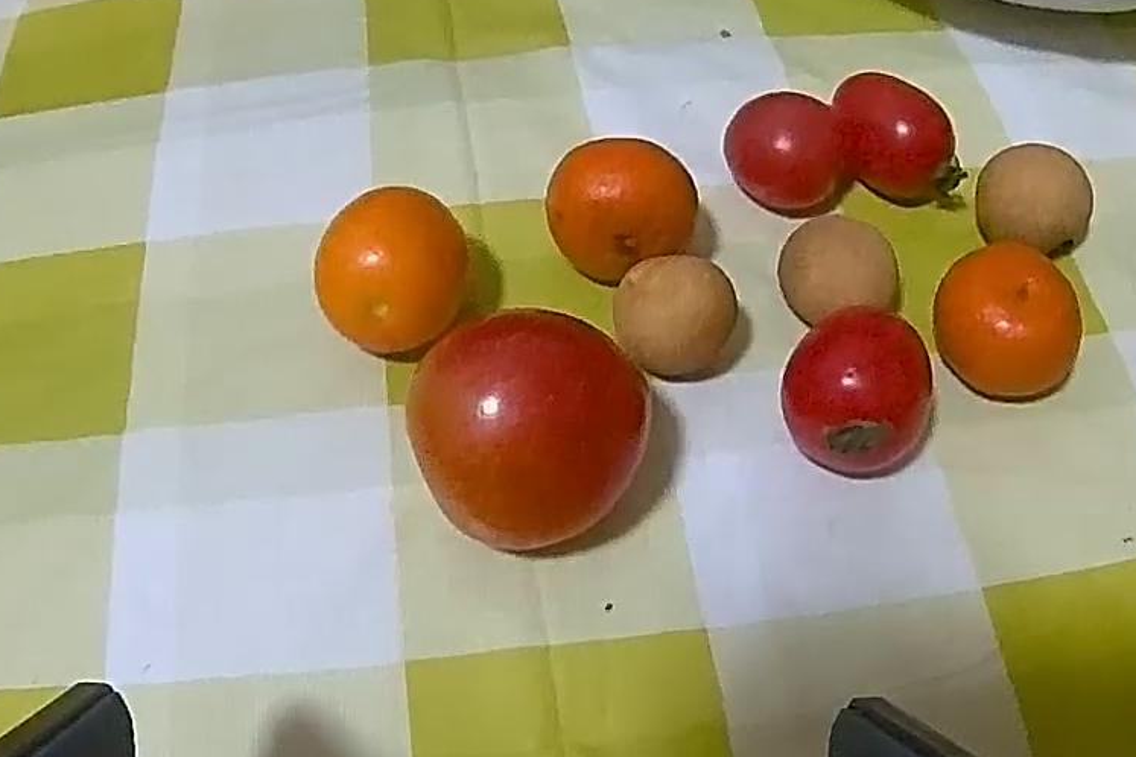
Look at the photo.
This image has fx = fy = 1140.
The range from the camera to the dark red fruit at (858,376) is 205 millimeters.
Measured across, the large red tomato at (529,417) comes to 42 millimeters.
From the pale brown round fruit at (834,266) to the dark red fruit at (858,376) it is 33 millimeters.
